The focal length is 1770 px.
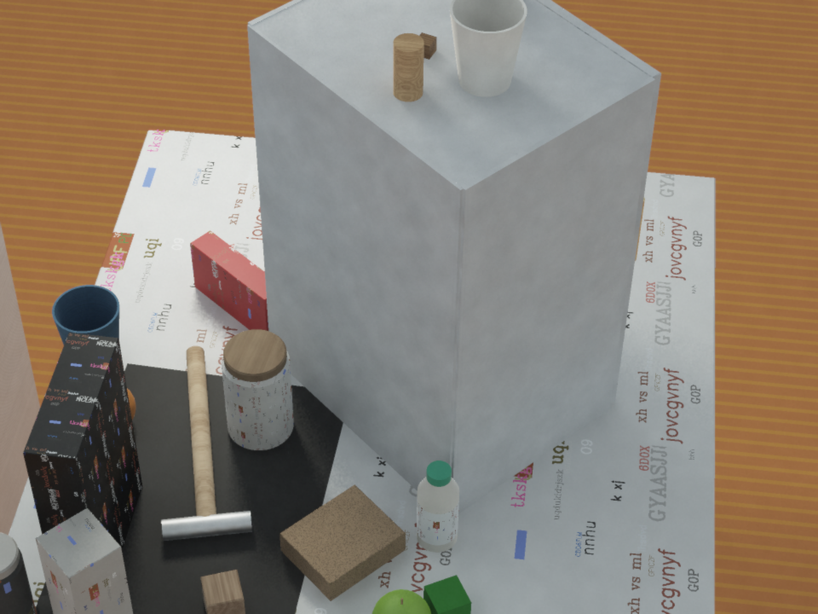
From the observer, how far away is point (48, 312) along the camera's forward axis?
3657mm

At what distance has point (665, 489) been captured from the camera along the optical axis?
2.265 metres

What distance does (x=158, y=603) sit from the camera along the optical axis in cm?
213.6

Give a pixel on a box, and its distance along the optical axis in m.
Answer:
[342,542], 2.156 m

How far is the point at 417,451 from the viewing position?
2202mm

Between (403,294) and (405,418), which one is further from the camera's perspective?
(405,418)

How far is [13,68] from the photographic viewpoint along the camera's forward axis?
13.829ft

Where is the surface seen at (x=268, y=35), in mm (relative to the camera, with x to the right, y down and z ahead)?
(-159, -308, 2006)

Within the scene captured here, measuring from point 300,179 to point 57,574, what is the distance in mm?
537

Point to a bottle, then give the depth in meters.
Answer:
(437, 508), 2.129 meters

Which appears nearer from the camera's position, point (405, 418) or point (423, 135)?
point (423, 135)

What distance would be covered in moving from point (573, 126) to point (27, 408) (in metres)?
1.622

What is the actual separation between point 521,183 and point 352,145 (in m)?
0.201

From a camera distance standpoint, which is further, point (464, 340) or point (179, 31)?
point (179, 31)

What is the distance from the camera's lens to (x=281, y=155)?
2108 millimetres

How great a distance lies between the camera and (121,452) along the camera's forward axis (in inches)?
83.92

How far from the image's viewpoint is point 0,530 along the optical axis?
10.227ft

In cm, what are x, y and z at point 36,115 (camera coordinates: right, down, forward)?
(-86.4, -44.3, 409.6)

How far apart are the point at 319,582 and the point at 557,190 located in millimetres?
568
